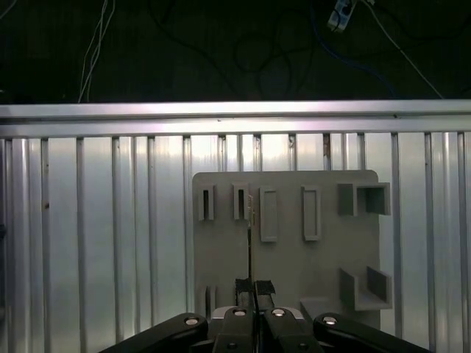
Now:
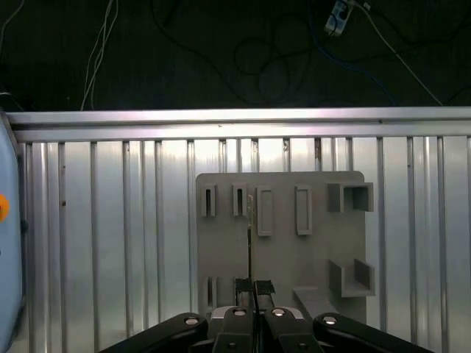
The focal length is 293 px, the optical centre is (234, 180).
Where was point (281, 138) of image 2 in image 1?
[286, 134]
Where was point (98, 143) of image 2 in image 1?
[85, 139]
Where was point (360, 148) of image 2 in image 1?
[374, 145]
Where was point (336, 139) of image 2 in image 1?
[347, 135]
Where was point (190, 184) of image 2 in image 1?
[186, 185]
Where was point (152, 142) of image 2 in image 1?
[145, 138]
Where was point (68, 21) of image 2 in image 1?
[63, 17]
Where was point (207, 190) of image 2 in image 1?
[205, 190]
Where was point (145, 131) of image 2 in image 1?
[136, 126]
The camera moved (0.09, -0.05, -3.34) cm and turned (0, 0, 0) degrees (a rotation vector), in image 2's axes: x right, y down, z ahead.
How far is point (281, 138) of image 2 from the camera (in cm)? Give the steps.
Match in image 1: (286, 134)
Lens distortion: small
With the camera's turn undone = (286, 134) rotated by (0, 0, 0) degrees = (286, 134)
Disparity in x = 286 - 281 = 5 px, too small to triangulate
Estimated depth ≈ 36.6 cm
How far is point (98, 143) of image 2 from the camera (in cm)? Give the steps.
Match in image 1: (85, 139)
Lens distortion: small
With the camera's turn undone = (85, 139) rotated by (0, 0, 0) degrees = (85, 139)
Disparity in x = 85 - 98 = -13 px
Pixels from centre = 85 - 234 = -149 px
Depth = (focal length · move right - pixels from centre · move ahead) / disparity = (293 · 0.09 - (-149) · (-3.34)) / (-13) = (26.37 - 497.66) / (-13) = -471.29 / (-13) = 36.3 cm
